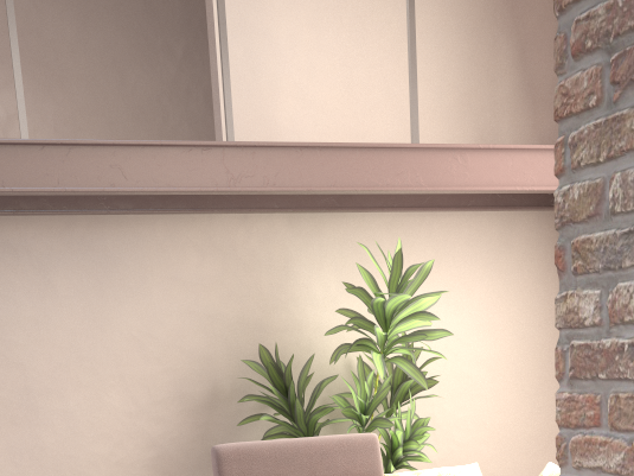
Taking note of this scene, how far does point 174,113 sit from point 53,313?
8.07ft

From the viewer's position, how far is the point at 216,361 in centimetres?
571

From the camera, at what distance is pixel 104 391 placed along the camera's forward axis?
5528 millimetres

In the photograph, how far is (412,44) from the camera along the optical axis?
543cm

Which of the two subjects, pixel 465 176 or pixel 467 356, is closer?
pixel 465 176

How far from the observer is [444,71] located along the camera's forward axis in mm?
6357

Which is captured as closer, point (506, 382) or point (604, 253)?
point (604, 253)

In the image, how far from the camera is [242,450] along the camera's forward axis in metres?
4.78

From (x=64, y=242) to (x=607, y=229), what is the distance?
166 inches

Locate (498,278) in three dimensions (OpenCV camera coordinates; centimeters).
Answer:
(101, 21, 623)

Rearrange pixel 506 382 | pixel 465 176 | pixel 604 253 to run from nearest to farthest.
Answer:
pixel 604 253 < pixel 465 176 < pixel 506 382

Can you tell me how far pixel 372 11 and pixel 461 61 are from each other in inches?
21.4

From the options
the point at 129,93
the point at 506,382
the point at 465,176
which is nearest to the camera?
the point at 465,176

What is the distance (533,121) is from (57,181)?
2826 millimetres

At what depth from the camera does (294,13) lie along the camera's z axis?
20.1 feet

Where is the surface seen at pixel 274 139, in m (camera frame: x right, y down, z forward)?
(-0.22, -0.47, 6.03)

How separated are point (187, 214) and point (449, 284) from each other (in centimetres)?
147

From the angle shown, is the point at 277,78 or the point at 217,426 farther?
the point at 277,78

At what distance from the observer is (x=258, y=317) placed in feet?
19.0

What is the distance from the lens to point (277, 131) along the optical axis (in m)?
6.05

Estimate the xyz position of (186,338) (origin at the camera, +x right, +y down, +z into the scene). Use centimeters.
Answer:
(-67, 50, 568)

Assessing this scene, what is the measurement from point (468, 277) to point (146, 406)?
1.92 meters

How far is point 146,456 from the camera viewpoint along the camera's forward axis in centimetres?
555
